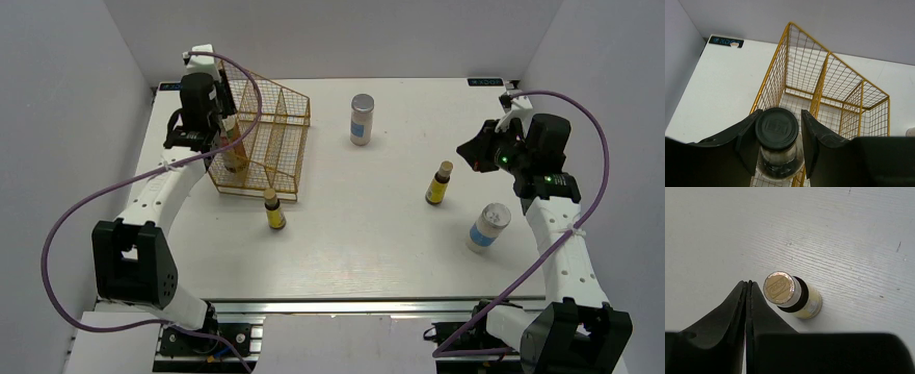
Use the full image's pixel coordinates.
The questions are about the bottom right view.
1. What is the forward (approach-axis) distance from the jaw tips to the yellow bottle at column 792, row 295, in cm? Answer in a sentence.
The forward distance from the fingertips along the tool axis to the yellow bottle at column 792, row 295 is 3.1 cm.
2. Does the yellow bottle at column 792, row 295 lie on the left-hand or right-hand side of the gripper? Answer in a sentence.
In this image, the yellow bottle at column 792, row 295 sits on the gripper's right.
